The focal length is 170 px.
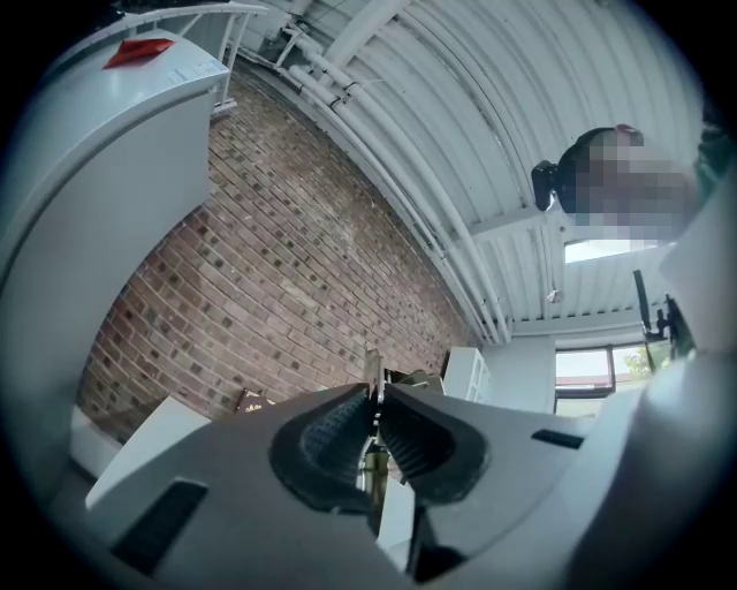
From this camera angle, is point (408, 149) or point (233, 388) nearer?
point (233, 388)

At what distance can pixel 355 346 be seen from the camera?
988mm

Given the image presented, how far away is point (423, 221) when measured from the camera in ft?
4.415

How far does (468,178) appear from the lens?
1212 millimetres

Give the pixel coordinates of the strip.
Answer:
(371, 368)

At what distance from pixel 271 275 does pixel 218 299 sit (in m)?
0.255

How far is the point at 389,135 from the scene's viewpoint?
1.060 meters

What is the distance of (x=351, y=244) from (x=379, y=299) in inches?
15.67

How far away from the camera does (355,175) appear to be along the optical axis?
1.180 metres

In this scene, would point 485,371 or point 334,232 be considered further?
point 485,371

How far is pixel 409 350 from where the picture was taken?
128.4 centimetres

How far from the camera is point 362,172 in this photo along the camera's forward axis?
4.045 feet

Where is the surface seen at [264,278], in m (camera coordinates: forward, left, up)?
(0.724, 0.486, 0.077)

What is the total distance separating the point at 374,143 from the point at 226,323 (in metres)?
1.377

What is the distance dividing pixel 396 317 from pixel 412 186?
97.4cm

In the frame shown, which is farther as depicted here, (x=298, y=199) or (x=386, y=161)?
(x=386, y=161)

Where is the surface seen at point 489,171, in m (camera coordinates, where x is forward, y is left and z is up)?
(1.085, -0.993, 1.027)

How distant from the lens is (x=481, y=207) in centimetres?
135.4
